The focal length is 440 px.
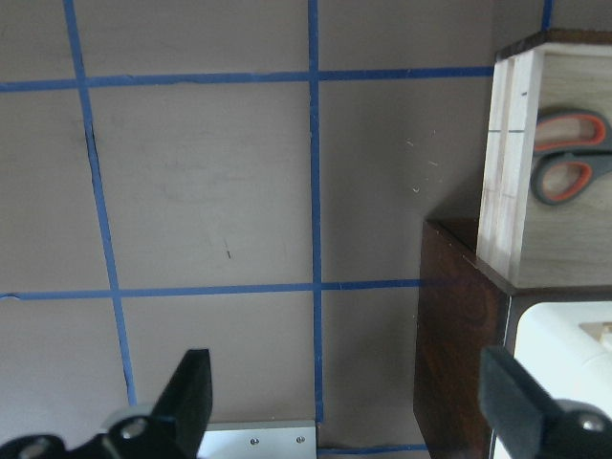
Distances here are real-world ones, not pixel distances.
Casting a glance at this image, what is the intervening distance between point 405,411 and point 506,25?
47.1cm

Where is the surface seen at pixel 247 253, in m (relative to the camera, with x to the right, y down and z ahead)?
(-0.074, 0.030, 0.517)

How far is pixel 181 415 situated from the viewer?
0.102m

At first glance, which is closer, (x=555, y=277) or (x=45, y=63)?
(x=555, y=277)

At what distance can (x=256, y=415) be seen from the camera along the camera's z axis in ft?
1.871

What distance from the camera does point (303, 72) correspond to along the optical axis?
469 mm

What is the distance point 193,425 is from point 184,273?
16.91 inches

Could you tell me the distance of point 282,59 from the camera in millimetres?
466

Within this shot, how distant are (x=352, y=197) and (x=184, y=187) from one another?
0.623ft

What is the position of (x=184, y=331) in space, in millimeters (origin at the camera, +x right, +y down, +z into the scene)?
(-154, 126, 540)

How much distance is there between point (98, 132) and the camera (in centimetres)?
48.0

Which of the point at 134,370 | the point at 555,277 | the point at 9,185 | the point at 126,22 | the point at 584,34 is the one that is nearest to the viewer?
the point at 584,34

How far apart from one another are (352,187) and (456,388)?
0.766ft

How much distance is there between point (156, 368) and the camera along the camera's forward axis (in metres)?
0.552

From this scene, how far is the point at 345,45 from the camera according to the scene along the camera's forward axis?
1.519 ft

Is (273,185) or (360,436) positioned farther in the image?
(360,436)

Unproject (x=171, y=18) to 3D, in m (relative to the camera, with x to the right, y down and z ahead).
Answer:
(-0.142, -0.216, 0.454)

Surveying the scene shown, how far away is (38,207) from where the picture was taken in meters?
0.499

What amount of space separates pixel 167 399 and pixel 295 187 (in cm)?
40.4

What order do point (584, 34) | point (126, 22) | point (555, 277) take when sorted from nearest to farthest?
point (584, 34) → point (555, 277) → point (126, 22)

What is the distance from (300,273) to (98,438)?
1.429 ft

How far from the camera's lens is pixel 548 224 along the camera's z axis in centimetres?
38.1

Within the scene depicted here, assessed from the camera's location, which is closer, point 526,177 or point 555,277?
point 526,177
